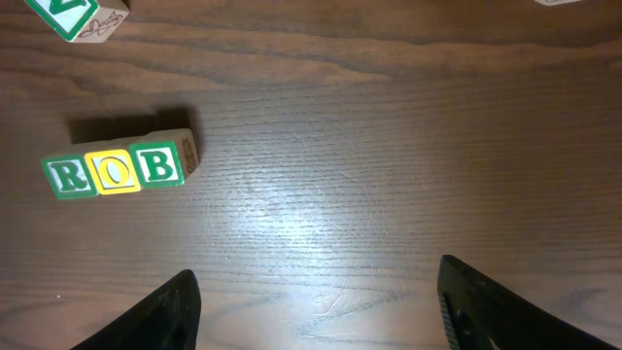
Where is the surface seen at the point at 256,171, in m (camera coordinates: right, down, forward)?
(-0.038, -0.001, 0.232)

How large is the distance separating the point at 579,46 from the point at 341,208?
185 mm

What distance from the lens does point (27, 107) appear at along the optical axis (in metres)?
0.218

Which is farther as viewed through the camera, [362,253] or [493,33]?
[362,253]

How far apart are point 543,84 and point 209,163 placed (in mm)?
233

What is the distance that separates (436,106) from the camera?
8.29 inches

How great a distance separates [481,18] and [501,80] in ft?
0.136

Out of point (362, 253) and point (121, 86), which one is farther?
point (362, 253)

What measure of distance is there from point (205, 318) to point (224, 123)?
0.187 metres

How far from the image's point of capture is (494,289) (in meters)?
0.070

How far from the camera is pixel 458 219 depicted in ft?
0.797

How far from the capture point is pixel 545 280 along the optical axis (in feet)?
0.864

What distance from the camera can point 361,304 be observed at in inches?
10.98

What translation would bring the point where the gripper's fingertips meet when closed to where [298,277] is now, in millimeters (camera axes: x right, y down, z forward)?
(-7, 54, 174)

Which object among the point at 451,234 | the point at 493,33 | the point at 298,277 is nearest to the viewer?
the point at 493,33

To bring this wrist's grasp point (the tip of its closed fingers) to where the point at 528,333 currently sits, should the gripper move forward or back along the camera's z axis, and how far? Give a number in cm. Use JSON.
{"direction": "back", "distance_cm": 3.8}

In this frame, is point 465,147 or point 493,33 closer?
point 493,33

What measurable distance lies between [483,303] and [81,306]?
344mm

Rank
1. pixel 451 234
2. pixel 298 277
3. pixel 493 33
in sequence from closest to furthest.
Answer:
pixel 493 33
pixel 451 234
pixel 298 277

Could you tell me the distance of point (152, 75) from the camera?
0.680 feet

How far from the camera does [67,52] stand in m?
0.203

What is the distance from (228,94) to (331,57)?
0.237 feet

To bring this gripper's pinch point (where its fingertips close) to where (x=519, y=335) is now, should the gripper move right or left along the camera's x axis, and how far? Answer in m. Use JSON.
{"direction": "right", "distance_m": 0.040}

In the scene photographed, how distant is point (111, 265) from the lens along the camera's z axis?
10.60 inches

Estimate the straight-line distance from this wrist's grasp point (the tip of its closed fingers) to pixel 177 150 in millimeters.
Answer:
139

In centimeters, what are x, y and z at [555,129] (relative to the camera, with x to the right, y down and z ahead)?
(17.0, -3.0, 21.4)

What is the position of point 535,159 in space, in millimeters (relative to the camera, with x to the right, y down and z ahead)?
(163, -10, 223)
